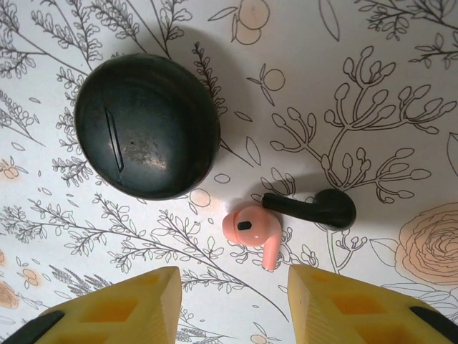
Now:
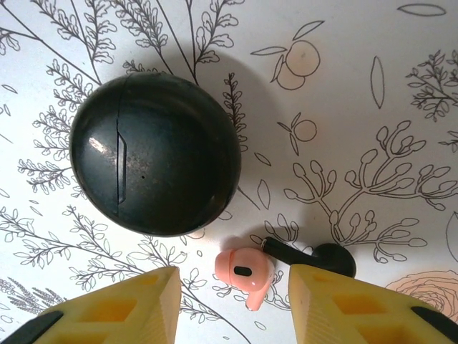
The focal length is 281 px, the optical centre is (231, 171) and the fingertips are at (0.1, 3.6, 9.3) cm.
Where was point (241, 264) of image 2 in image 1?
[243, 219]
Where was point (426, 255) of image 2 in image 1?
[434, 186]
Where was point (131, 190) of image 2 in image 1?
[126, 157]
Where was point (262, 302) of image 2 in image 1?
[278, 263]
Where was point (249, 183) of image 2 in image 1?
[237, 143]
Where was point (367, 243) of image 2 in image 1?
[367, 183]
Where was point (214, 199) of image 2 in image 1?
[198, 157]
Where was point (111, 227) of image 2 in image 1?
[133, 208]
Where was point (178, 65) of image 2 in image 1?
[152, 47]
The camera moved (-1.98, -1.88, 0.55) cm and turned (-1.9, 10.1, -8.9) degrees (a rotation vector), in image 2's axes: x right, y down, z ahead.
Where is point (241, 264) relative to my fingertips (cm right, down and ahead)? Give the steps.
Match in image 1: (243, 219)
Lens distortion: small
With the camera's turn undone = (243, 219) rotated by (1.9, -10.1, 8.9) degrees = (187, 207)
Shift in y = 207 − 264 = -57 px
Pixels from centre = 207 − 171 = 36 px
Depth = (focal length × move down − pixels from centre × move ahead) ÷ shift = (281 × (-1.88) − 36 × 0.55) ÷ (-57) = (-528.28 − 19.8) ÷ (-57) = -548.08 ÷ (-57) = 9.6 cm
Right of the camera = (x − centre x) × depth ÷ focal length = (241 − 231) × 9.6 ÷ 281 = 0.3 cm
Down from the camera = (y − centre y) × depth ÷ focal length = (264 − 171) × 9.6 ÷ 281 = 3.2 cm
Offset = (right, down, depth) − fingertips = (0.3, 3.2, 9.6) − (0.1, 3.6, 9.3) = (0.2, -0.4, 0.3) cm
Would the fingertips close on that exact spot? yes
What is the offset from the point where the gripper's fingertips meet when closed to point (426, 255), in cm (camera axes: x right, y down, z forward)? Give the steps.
Match in image 1: (434, 186)
Lens distortion: small
With the camera's turn undone = (434, 186) rotated by (1.9, -10.1, 8.9) degrees = (363, 200)
Shift in x = 363 − 426 = -63 px
Pixels from centre = 363 − 231 = 132 px
Depth = (focal length × move right − pixels from centre × move ahead) ÷ shift = (281 × (-1.98) − 132 × 0.55) ÷ (-63) = (-556.38 − 72.6) ÷ (-63) = -628.98 ÷ (-63) = 10.0 cm
Right of the camera ≈ 7.1 cm
Down from the camera ≈ 3.0 cm
Offset = (right, down, depth) − fingertips = (7.1, 3.0, 10.0) − (0.1, 3.6, 9.3) = (7.0, -0.6, 0.7) cm
Would the fingertips close on that exact spot? no
